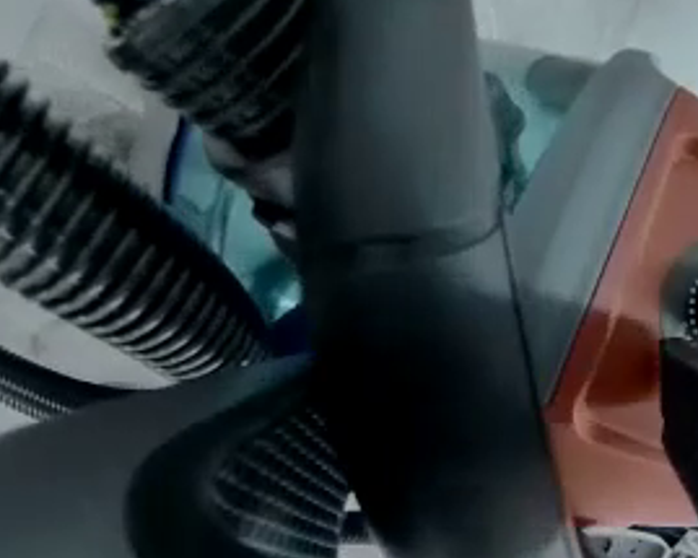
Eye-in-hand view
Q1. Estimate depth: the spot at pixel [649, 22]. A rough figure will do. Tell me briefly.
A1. 41 inches or so.

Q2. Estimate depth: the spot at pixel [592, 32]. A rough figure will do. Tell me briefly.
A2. 32 inches or so.

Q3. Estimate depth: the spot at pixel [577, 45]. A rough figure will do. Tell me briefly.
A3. 31 inches or so.

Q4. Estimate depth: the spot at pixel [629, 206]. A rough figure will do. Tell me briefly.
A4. 9 inches or so.

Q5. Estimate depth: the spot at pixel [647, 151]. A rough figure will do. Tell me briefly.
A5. 9 inches or so.

